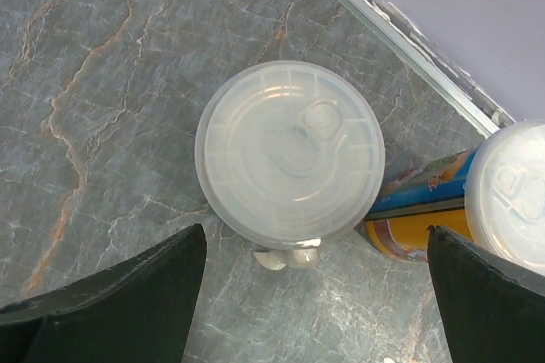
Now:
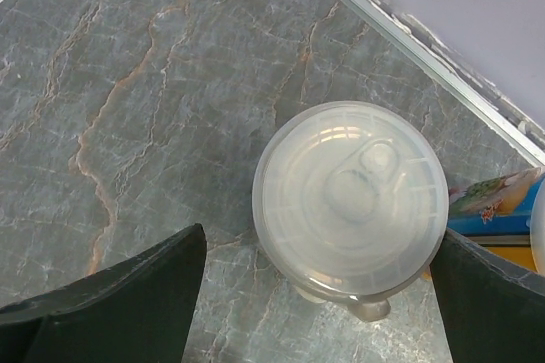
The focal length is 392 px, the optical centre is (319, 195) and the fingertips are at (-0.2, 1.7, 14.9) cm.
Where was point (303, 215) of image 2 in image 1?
[243, 162]
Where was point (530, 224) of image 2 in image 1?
[465, 187]
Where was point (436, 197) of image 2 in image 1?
[372, 156]
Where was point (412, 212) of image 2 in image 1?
[350, 169]
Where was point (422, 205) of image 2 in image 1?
[359, 162]
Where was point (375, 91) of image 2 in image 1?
[347, 72]
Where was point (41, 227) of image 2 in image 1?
[10, 186]
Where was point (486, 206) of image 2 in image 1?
[433, 175]
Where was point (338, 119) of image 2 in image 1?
[283, 77]
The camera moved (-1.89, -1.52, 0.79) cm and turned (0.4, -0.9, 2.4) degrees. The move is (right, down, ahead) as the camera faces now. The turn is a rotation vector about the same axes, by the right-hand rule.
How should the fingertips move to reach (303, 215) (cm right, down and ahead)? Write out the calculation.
In image 1: (243, 162)
Lens distortion: small
With the camera's turn undone = (243, 162) rotated by (-0.4, 0.9, -2.4) degrees = (248, 168)
Disparity in x = 248 - 303 = -55 px
Pixels from centre = 248 - 319 = -71 px
Depth = (focal length * move right - pixels from centre * move ahead) / disparity = (392 * (-1.89) - (-71) * 0.79) / (-55) = (-740.88 - (-56.09)) / (-55) = -684.79 / (-55) = 12.5 cm
Right of the camera = (x - centre x) * depth / focal length = (303 - 319) * 12.5 / 392 = -0.5 cm
Down from the camera = (y - centre y) * depth / focal length = (215 - 195) * 12.5 / 392 = 0.6 cm
Offset = (right, down, depth) - fingertips = (-0.5, 0.6, 12.5) - (-0.2, 1.7, 14.9) = (-0.3, -1.1, -2.4) cm
If I closed now, would that point be between the fingertips? no
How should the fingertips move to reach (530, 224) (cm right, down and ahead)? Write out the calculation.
In image 1: (465, 187)
Lens distortion: small
With the camera's turn undone = (465, 187) rotated by (-0.4, 0.9, -2.4) degrees = (472, 183)
Disparity in x = 472 - 530 = -58 px
Pixels from centre = 472 - 319 = 153 px
Depth = (focal length * move right - pixels from centre * move ahead) / disparity = (392 * (-1.89) - 153 * 0.79) / (-58) = (-740.88 - 120.87) / (-58) = -861.75 / (-58) = 14.9 cm
Right of the camera = (x - centre x) * depth / focal length = (530 - 319) * 14.9 / 392 = 8.0 cm
Down from the camera = (y - centre y) * depth / focal length = (224 - 195) * 14.9 / 392 = 1.1 cm
Offset = (right, down, depth) - fingertips = (8.0, 1.1, 14.9) - (-0.2, 1.7, 14.9) = (8.2, -0.6, 0.0) cm
If I closed now, would that point be between the fingertips? no
